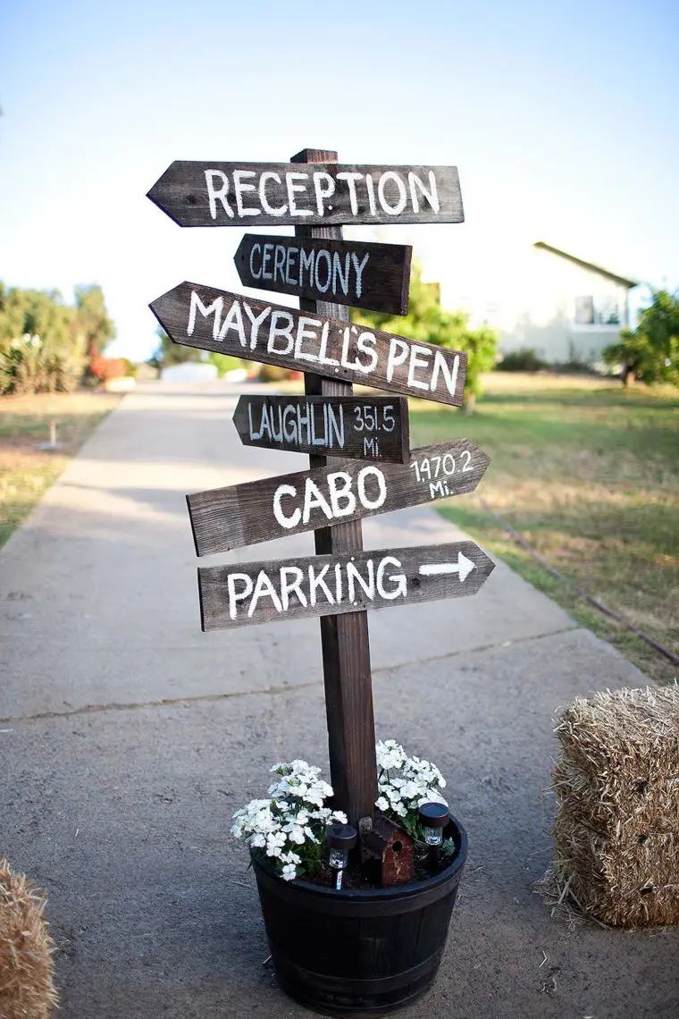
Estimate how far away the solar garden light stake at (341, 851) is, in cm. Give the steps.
Endpoints: (341, 823), (341, 889)
Physical size ≈ 22.0 cm
Apparent size = 889 − 823 = 66 px
Focal length ≈ 900 px
Depth = focal length × physical size ÷ apparent size = 900 × 22.0 ÷ 66 = 300.0 cm
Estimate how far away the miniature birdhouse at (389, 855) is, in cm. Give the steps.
Endpoints: (383, 816), (383, 887)
Physical size ≈ 23.9 cm
Apparent size = 887 − 816 = 71 px
Depth = focal length × physical size ÷ apparent size = 900 × 23.9 ÷ 71 = 303.0 cm
